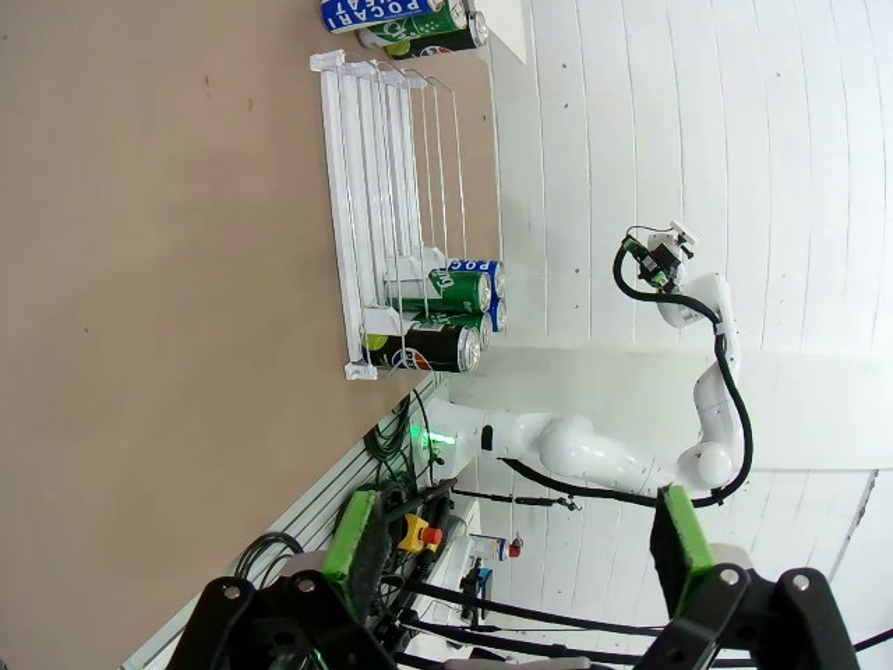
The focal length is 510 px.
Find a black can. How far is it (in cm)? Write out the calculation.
Position in the image: (438, 348)
Edge pixels: (364, 343), (480, 350)
Apparent size = √((480 - 364)² + (350 - 343)²) = 116 px
Physical size ≈ 13.7 cm
Distance = focal length × physical size / apparent size = 510 × 13.7 / 116 = 60.2 cm
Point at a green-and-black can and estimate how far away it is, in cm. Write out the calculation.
Position in the image: (454, 292)
Edge pixels: (388, 291), (491, 291)
Apparent size = 491 - 388 = 103 px
Physical size ≈ 13.4 cm
Distance = focal length × physical size / apparent size = 510 × 13.4 / 103 = 66.3 cm
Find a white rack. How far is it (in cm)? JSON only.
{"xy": [377, 101], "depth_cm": 60.4}
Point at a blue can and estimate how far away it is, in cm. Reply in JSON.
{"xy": [352, 20], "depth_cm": 48.6}
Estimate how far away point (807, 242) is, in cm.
161.6
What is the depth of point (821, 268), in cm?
161.9
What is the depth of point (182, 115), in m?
0.34
